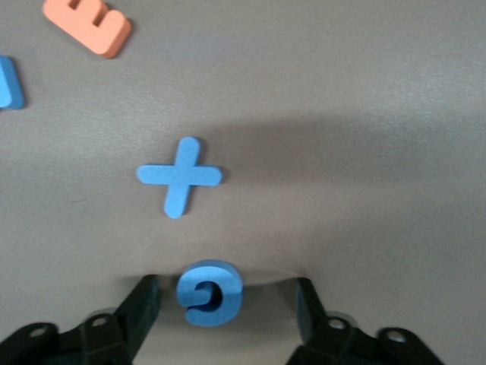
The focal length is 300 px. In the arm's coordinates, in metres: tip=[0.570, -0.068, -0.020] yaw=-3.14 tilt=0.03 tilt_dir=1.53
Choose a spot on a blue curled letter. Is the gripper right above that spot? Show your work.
Blue curled letter: pixel (210, 292)
Going straight down, the gripper lands at: (226, 297)
Error right in the image ≈ -0.006 m
Error up in the image ≈ 0.013 m
Image right, in the arm's axes = (cos(yaw), sin(yaw)) = (cos(-3.14), sin(-3.14)) = (-1.000, -0.002)
Image up, in the arm's axes = (-sin(yaw), cos(yaw)) = (0.002, -1.000)
Move = error right × image right + error up × image up = -0.006 × (-1.000, -0.002) + 0.013 × (0.002, -1.000) = (0.006, -0.013) m
Goal = tip + move = (0.570, -0.068) + (0.006, -0.013) = (0.576, -0.081) m
Distance to move = √(0.006² + (-0.013)²) = 0.014 m
Lined up (within 0.02 m)? 0.014 < 0.02, so yes
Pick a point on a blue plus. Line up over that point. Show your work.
Blue plus: pixel (180, 175)
Going straight down, the gripper lands at: (226, 297)
Error right in the image ≈ -0.017 m
Error up in the image ≈ 0.071 m
Image right, in the arm's axes = (cos(yaw), sin(yaw)) = (cos(-3.14), sin(-3.14)) = (-1.000, -0.002)
Image up, in the arm's axes = (-sin(yaw), cos(yaw)) = (0.002, -1.000)
Move = error right × image right + error up × image up = -0.017 × (-1.000, -0.002) + 0.071 × (0.002, -1.000) = (0.017, -0.071) m
Goal = tip + move = (0.570, -0.068) + (0.017, -0.071) = (0.587, -0.139) m
Distance to move = √(0.017² + (-0.071)²) = 0.073 m
Already lined up (within 0.02 m)? 0.073 ≥ 0.02, so no
